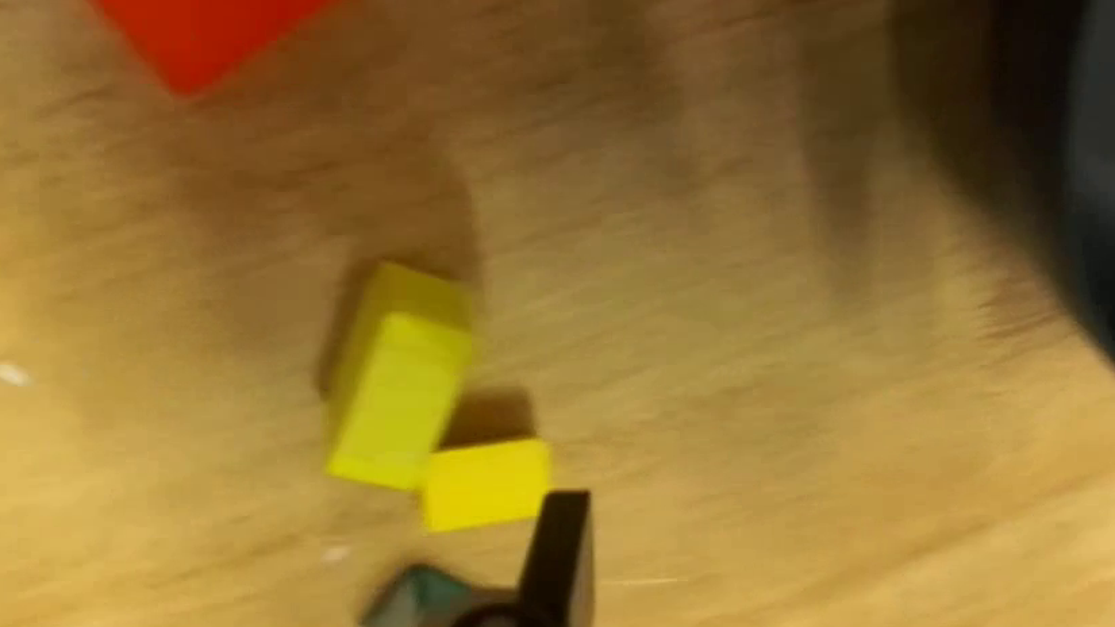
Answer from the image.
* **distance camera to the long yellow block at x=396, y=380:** 7.8 inches
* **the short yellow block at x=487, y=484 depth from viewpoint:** 8.8 inches
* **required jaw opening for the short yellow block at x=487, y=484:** 1.1 inches
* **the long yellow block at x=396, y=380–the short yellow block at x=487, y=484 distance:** 1.4 inches
